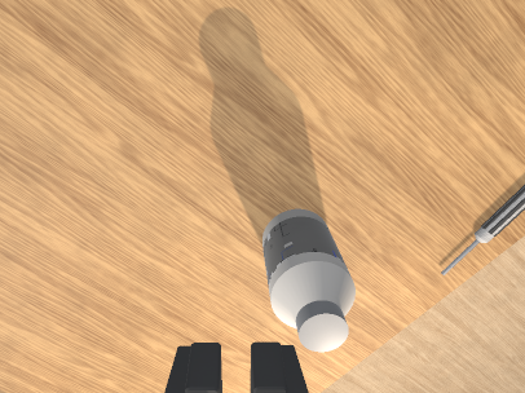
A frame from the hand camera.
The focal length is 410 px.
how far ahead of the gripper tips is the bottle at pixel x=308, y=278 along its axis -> ~13.5 centimeters
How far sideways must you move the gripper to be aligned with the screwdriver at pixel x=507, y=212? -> 21.9 centimeters right
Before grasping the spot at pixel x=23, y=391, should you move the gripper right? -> No
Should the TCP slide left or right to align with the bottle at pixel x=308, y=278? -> Right
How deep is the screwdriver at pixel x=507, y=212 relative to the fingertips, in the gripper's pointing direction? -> ~21.7 centimeters
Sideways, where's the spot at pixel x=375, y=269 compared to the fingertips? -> 12.7 centimeters right
